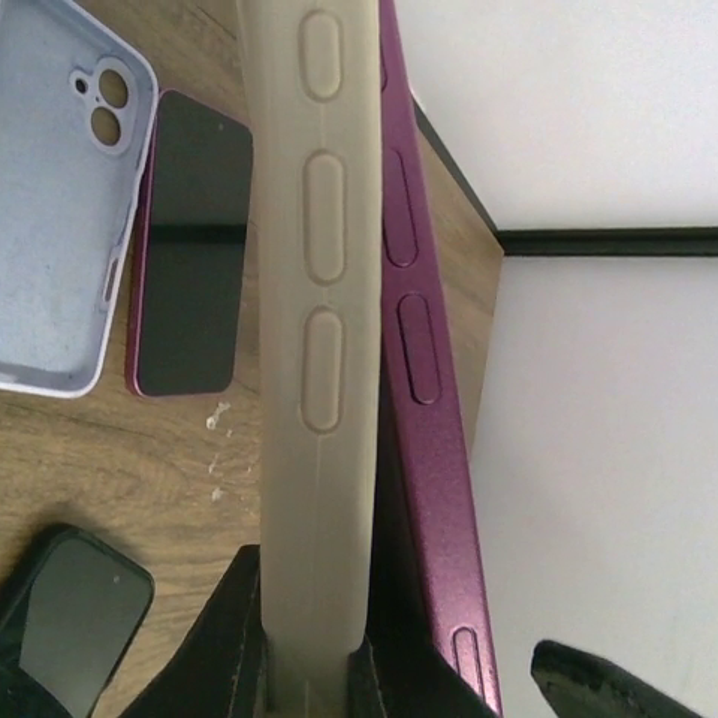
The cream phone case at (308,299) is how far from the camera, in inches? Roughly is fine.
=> 2 in
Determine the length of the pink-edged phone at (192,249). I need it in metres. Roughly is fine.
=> 0.14 m
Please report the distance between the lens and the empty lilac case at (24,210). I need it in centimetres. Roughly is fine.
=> 22 cm
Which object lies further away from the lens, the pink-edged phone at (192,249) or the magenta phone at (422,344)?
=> The pink-edged phone
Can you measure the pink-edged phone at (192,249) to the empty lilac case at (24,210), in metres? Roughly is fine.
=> 0.09 m
